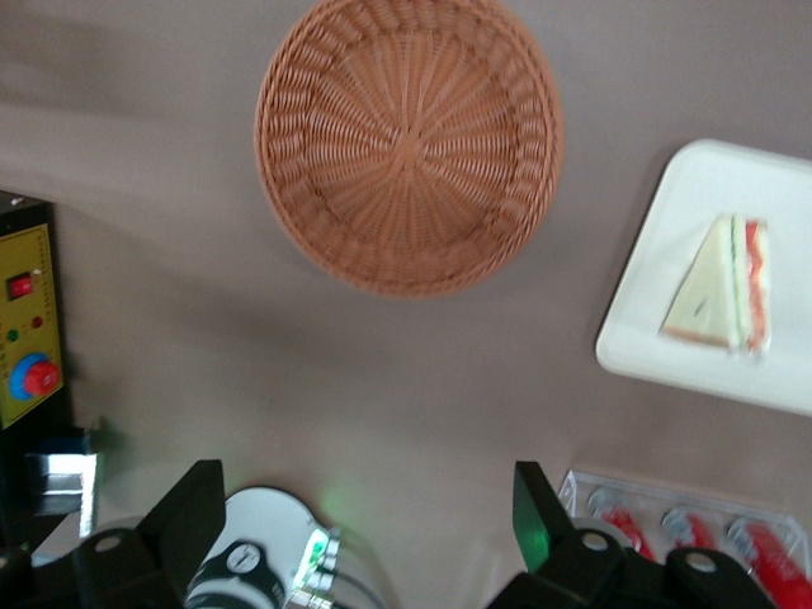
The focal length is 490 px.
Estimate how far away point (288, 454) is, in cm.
69.7
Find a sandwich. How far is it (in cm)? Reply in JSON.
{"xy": [723, 286], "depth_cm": 49.6}
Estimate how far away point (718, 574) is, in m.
0.092
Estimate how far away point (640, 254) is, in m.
0.536
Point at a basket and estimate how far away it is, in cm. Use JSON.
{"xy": [409, 144], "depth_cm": 50.2}
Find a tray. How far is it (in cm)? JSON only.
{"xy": [774, 176], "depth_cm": 49.5}
